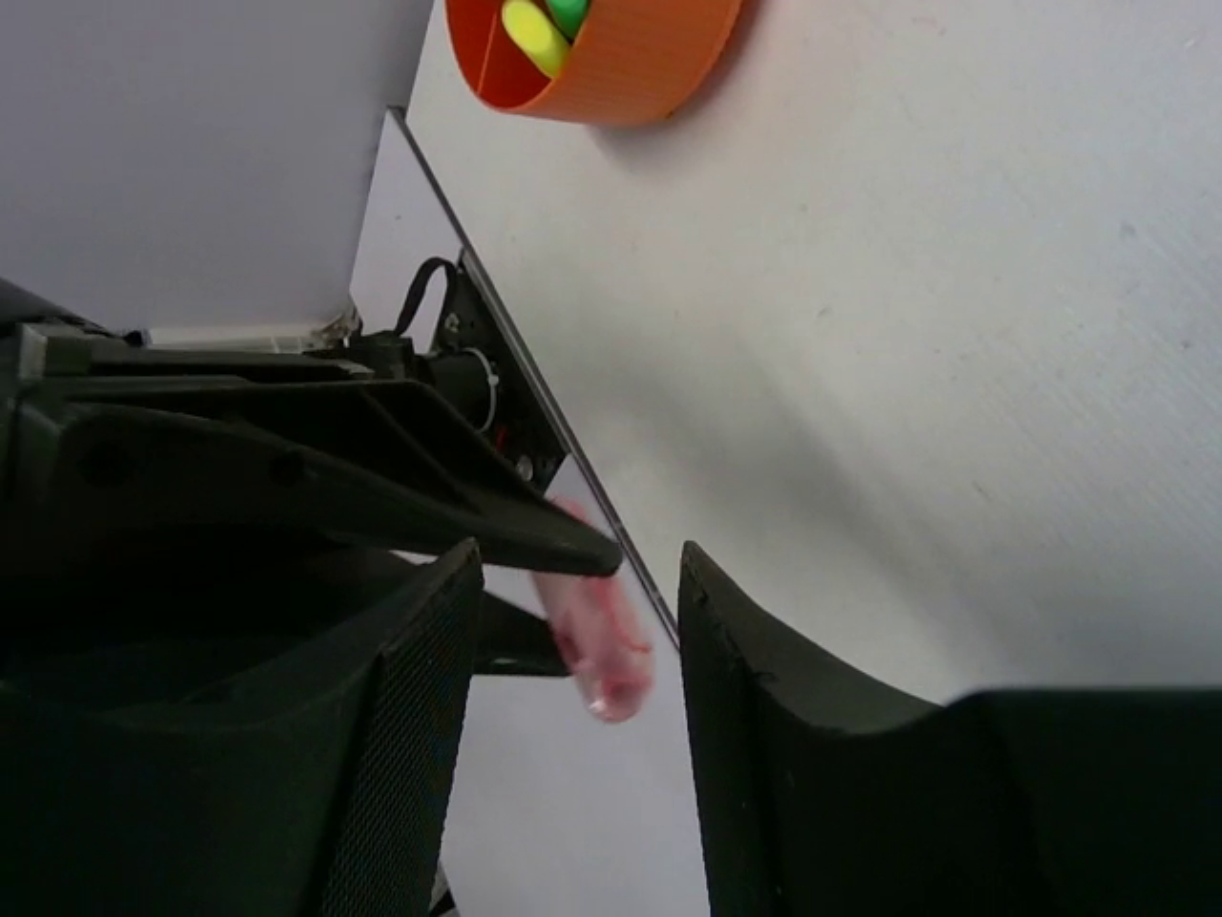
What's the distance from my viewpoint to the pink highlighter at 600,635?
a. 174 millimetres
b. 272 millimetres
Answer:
a
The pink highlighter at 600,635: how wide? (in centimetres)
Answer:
2.2 centimetres
